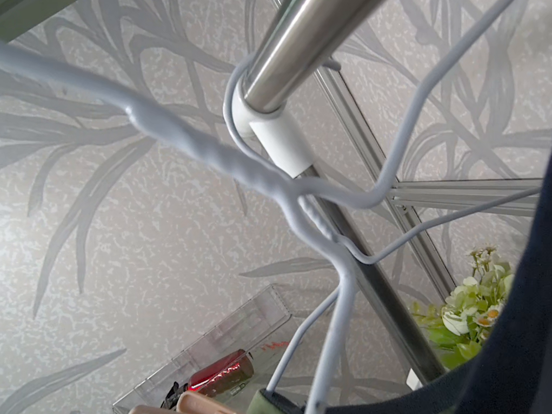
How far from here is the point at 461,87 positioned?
0.447m

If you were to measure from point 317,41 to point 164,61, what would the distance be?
0.598 m

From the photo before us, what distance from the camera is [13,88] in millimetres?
608

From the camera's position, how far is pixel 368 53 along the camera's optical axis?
1.885 feet

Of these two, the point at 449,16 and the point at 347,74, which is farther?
the point at 347,74

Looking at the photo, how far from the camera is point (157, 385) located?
2.195 feet

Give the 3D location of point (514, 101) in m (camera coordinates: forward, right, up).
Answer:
(0.391, 0.264, 0.107)

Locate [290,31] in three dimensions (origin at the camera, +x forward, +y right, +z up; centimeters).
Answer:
(11.8, 0.5, 5.0)

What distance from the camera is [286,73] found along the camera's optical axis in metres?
0.141

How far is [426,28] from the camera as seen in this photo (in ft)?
1.468

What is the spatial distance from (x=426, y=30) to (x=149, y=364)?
0.665 metres

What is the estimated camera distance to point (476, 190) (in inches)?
18.94

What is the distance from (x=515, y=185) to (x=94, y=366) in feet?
2.363

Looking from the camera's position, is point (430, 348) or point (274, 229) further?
point (274, 229)

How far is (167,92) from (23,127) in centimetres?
22.2

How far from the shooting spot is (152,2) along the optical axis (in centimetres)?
64.0

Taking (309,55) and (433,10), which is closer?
(309,55)
